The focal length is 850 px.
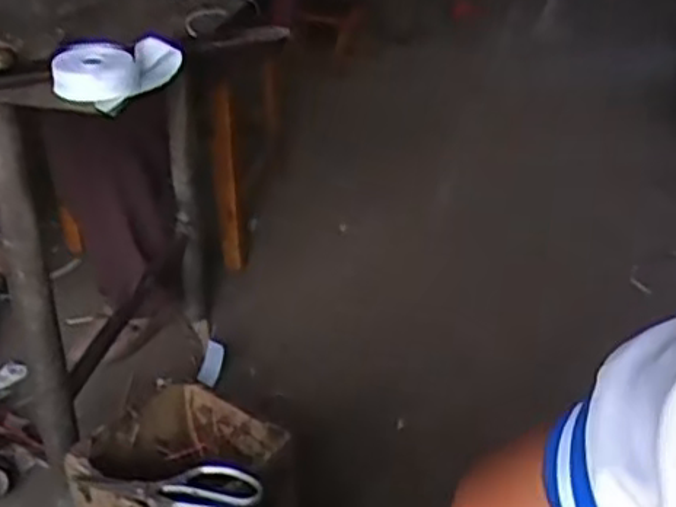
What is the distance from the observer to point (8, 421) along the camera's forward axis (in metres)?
1.324

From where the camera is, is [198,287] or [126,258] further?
[198,287]

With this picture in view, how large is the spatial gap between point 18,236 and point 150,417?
11.04 inches

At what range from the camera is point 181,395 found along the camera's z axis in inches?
41.25

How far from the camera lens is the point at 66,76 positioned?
0.775 meters

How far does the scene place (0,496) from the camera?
3.925 ft

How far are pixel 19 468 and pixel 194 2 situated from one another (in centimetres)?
74.2

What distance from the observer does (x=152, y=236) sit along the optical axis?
1456mm

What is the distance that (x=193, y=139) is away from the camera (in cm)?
150.2

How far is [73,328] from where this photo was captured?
1572 mm

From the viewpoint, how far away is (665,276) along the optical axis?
1482 millimetres

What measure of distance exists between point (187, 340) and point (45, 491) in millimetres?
384

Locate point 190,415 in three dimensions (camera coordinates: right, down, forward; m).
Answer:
(-0.184, 0.202, 1.057)

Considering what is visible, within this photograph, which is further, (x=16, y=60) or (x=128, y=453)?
(x=128, y=453)

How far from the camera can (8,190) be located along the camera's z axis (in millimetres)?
923

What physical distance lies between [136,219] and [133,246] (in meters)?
0.047

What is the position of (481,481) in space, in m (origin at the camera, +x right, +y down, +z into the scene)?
(0.056, 0.089, 0.338)

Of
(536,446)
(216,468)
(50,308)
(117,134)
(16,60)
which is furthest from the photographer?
(117,134)

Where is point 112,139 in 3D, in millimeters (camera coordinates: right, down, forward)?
(-366, -186, 1373)

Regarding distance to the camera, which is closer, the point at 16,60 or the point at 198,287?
the point at 16,60

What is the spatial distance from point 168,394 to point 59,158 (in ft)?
1.591

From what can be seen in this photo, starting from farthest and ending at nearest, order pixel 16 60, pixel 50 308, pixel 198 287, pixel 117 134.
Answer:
pixel 198 287
pixel 117 134
pixel 50 308
pixel 16 60

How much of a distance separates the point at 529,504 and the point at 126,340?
4.265 ft
